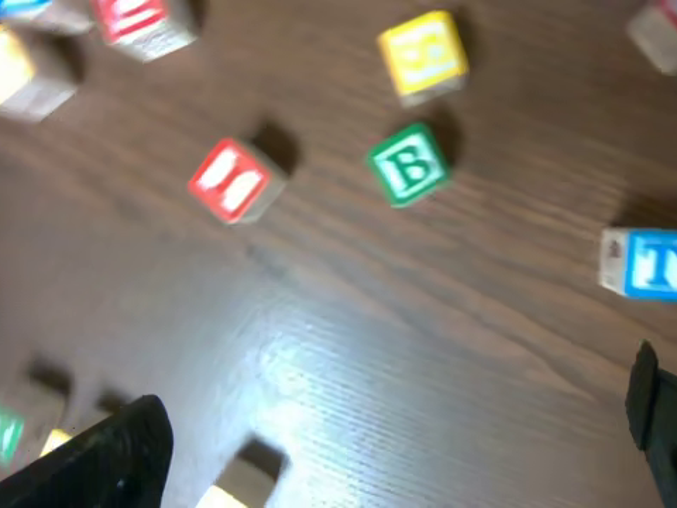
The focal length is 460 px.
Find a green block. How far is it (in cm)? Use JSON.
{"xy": [408, 162], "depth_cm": 20.8}
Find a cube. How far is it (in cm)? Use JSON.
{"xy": [421, 44], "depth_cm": 20.2}
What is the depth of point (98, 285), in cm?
26.4
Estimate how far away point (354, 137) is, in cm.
24.1
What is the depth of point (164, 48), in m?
0.24
